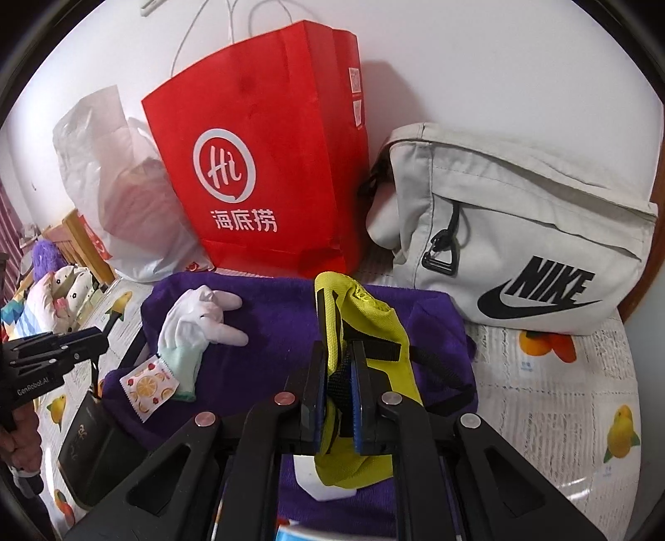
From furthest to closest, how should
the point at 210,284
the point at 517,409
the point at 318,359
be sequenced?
the point at 210,284, the point at 517,409, the point at 318,359

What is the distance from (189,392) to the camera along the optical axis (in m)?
0.204

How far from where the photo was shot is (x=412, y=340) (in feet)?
0.668

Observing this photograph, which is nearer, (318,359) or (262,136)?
(318,359)

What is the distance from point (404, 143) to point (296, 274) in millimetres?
184

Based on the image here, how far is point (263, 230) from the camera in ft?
0.862

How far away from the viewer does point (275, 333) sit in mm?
257

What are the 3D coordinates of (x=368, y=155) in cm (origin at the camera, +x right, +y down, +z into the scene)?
(3.6, -14.6, 26.7)

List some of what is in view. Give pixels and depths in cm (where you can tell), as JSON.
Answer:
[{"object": "yellow mesh pouch", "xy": [365, 324]}, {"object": "fruit-print sachet", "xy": [147, 389], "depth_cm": 19.5}, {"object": "grey Nike pouch", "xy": [519, 240], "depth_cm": 16.6}]

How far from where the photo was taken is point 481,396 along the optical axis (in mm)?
186

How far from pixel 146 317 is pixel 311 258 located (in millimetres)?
218

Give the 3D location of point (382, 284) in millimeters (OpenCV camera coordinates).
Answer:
(52, 1, 295)

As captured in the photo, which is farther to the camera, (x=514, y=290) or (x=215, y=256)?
(x=215, y=256)

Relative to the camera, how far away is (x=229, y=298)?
10.72 inches

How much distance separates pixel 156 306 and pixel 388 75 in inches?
15.41

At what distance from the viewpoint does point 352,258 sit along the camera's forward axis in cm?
27.9

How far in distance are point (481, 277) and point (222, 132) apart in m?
0.265

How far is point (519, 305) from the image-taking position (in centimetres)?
19.0
